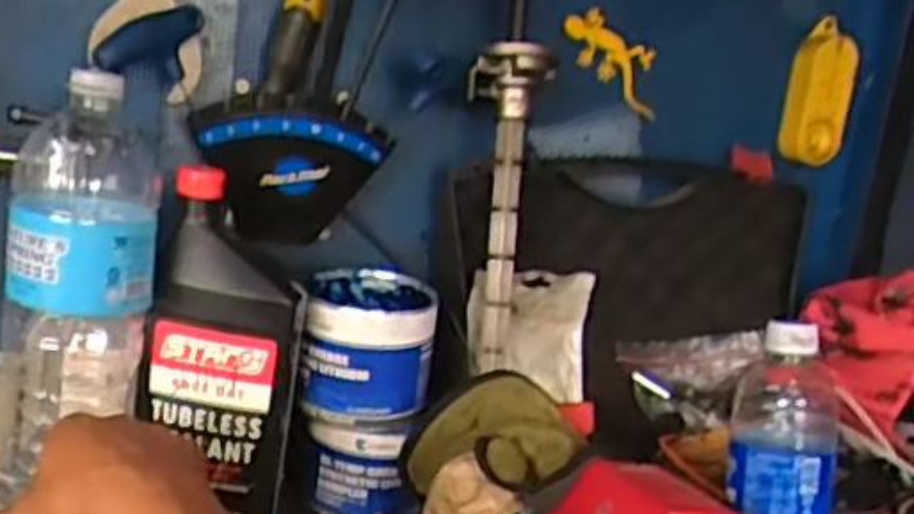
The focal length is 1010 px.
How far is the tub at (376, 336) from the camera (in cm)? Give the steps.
Edge pixels: (368, 267), (368, 422)
Physical size ≈ 11.6 cm
Size in the image = 422 - 267 = 155 px
Depth = focal length * physical size / size in the image = 1010 * 11.6 / 155 = 75.6 cm
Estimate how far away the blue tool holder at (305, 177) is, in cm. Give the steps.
Edge pixels: (193, 141), (396, 142)
Physical size ≈ 14.9 cm
Size in the image = sqrt((396 - 193)^2 + (142 - 141)^2) = 203 px
Depth = focal length * physical size / size in the image = 1010 * 14.9 / 203 = 74.1 cm
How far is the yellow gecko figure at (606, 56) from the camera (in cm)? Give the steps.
Edge pixels: (566, 15), (652, 119)
Physical size ≈ 11.1 cm
Size in the image = sqrt((652 - 566)^2 + (119 - 15)^2) = 135 px
Depth = focal length * physical size / size in the image = 1010 * 11.1 / 135 = 83.0 cm
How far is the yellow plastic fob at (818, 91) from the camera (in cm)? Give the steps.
Edge pixels: (835, 16), (803, 165)
Physical size ≈ 13.0 cm
Size in the image = sqrt((835 - 803)^2 + (165 - 16)^2) = 152 px
Depth = focal length * physical size / size in the image = 1010 * 13.0 / 152 = 86.4 cm
